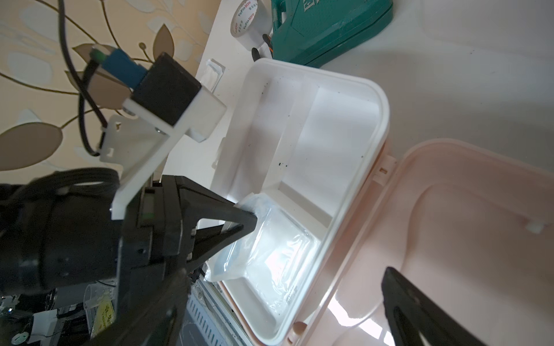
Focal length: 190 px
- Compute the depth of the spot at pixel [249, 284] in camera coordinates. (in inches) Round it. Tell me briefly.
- 8 inches from the camera.
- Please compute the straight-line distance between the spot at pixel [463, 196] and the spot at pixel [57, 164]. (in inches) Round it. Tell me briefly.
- Best guess: 32 inches.
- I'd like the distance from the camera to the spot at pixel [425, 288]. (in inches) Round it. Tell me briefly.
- About 6 inches from the camera.
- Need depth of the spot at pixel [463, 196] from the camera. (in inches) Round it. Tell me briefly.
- Depth: 6 inches.
